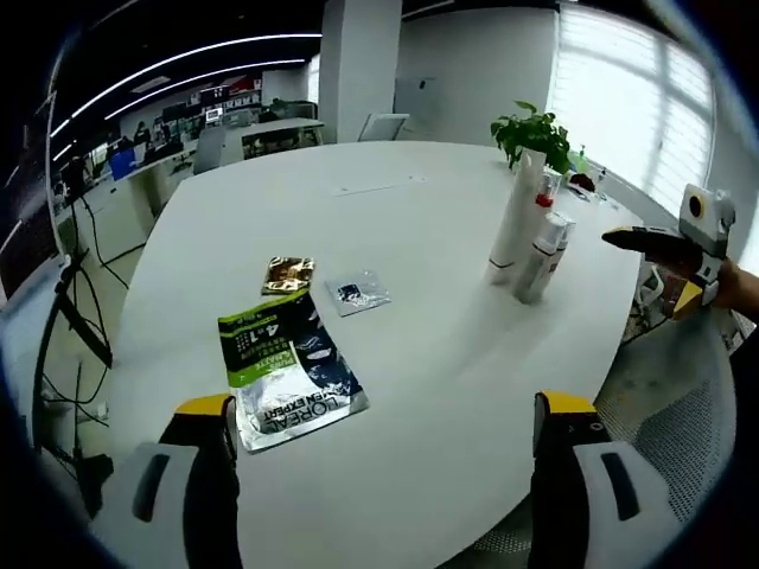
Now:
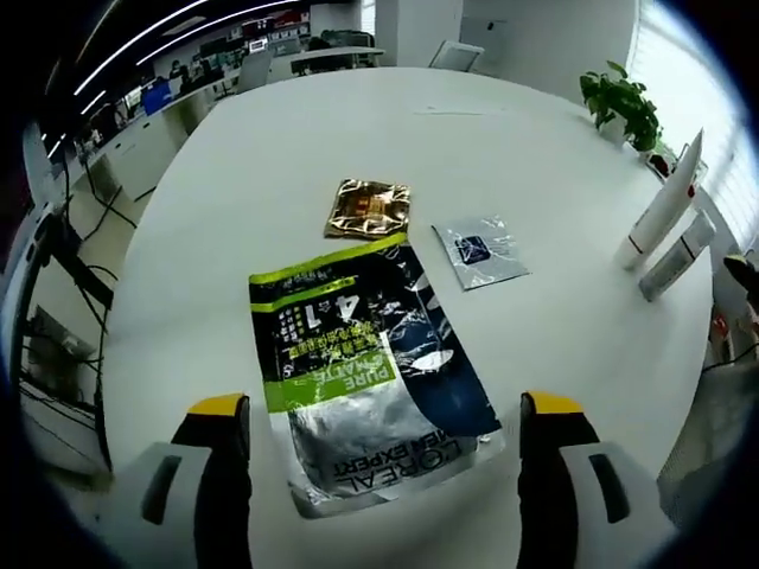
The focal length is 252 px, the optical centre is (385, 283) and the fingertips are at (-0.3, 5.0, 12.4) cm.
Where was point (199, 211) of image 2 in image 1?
[178, 278]
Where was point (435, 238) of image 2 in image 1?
[326, 289]
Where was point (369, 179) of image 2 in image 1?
[288, 256]
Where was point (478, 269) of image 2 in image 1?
[351, 304]
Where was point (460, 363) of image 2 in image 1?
[335, 355]
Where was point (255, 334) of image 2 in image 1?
[222, 349]
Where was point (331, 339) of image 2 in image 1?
[263, 346]
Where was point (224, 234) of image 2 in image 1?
[198, 293]
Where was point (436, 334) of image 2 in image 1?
[321, 340]
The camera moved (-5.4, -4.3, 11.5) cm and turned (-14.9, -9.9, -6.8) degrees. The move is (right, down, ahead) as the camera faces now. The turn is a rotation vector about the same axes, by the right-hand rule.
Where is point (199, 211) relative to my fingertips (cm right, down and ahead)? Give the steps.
In image 1: (178, 278)
Lens distortion: too large to triangulate
Estimated depth ~ 21.1 cm
Right of the camera ~ -20.3 cm
Down from the camera ~ -7.9 cm
Offset = (right, down, depth) - fingertips = (-20.3, -7.9, 21.1) - (-0.3, 5.0, 12.4) = (-20.0, -12.9, 8.7) cm
Between the fingers? no
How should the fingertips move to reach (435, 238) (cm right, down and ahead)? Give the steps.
In image 1: (326, 289)
Lens distortion: small
With the camera's turn undone = (326, 289) rotated by (14.9, 9.9, 6.8) degrees = (373, 218)
Parallax in x = 373 - 435 = -62 px
Pixels from centre = 373 - 385 = -12 px
Depth = (focal length * move right - pixels from centre * move ahead) / parallax = (252 * (-5.4) - (-12) * 11.5) / (-62) = (-1360.8 - (-138)) / (-62) = -1222.8 / (-62) = 19.7 cm
Right of the camera ~ 4.1 cm
Down from the camera ~ -3.6 cm
Offset = (right, down, depth) - fingertips = (4.1, -3.6, 19.7) - (-0.3, 5.0, 12.4) = (4.4, -8.6, 7.3) cm
Between the fingers? no
